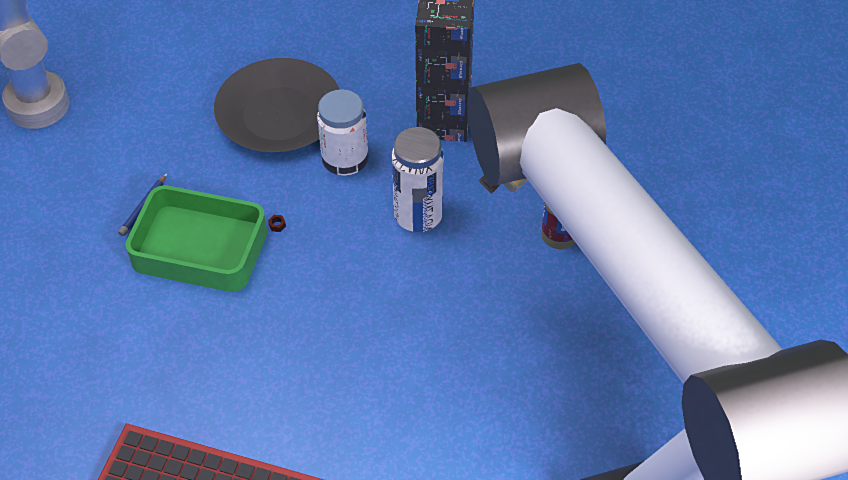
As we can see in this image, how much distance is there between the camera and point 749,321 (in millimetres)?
930

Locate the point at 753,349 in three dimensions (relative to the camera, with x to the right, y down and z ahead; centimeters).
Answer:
(23.1, 7.7, 90.4)

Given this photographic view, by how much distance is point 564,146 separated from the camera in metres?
1.091

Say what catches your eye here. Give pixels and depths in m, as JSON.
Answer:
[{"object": "box", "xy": [444, 66], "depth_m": 1.595}, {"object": "tray", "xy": [197, 238], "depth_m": 1.607}]

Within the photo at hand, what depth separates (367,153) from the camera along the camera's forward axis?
1668 millimetres

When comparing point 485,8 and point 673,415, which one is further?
point 485,8

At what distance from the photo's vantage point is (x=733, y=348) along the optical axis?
907 millimetres

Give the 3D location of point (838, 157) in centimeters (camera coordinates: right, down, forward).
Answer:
(54.2, -10.8, 168.6)

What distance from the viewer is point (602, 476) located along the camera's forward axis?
1.260 m

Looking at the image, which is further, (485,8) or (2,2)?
(485,8)

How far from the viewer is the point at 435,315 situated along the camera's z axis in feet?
5.052

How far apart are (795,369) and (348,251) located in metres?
0.805

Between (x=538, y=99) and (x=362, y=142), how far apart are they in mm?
535

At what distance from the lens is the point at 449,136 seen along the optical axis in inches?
66.87

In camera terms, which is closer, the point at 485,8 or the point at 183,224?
the point at 183,224

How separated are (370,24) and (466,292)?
48.2 centimetres

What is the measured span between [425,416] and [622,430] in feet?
0.727

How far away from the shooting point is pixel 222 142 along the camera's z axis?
1.706 metres
